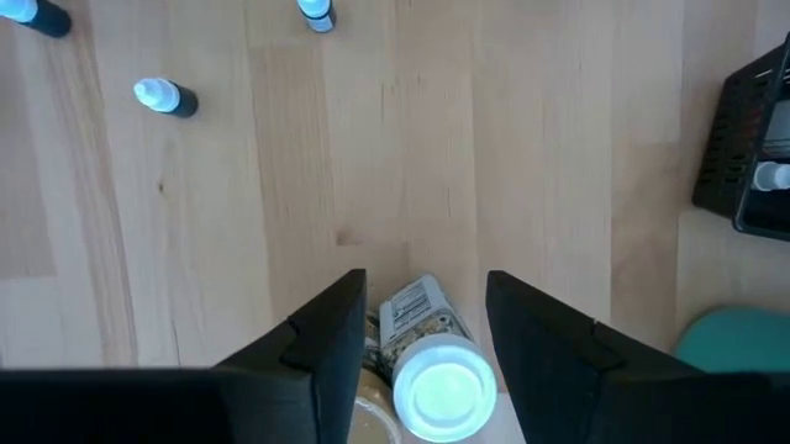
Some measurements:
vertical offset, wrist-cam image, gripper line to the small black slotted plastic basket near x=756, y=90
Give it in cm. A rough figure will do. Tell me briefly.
4 centimetres up in the wrist view.
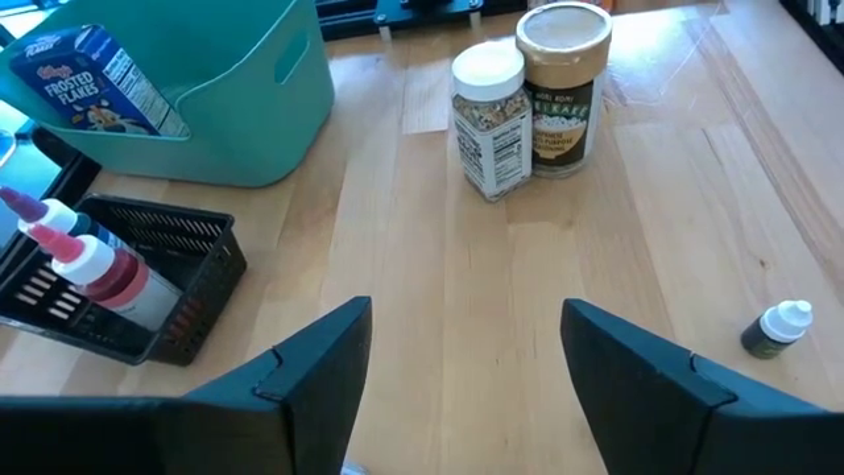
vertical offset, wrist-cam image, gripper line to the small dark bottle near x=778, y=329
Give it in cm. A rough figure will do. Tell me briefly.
6 centimetres down in the wrist view.
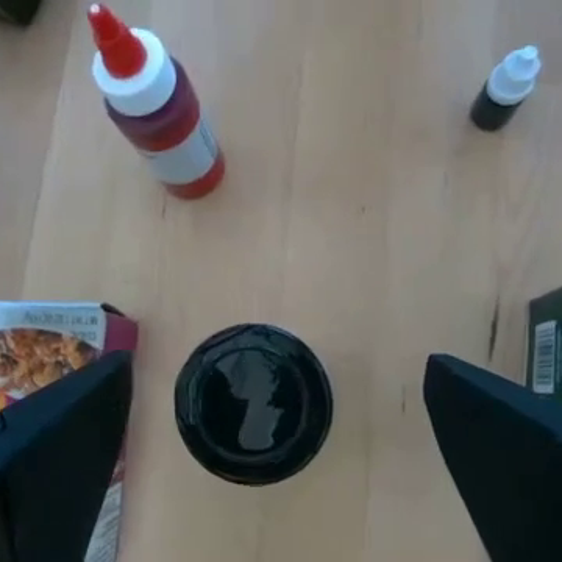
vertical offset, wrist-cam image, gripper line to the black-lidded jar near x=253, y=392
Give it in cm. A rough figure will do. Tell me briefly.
2 centimetres down in the wrist view.
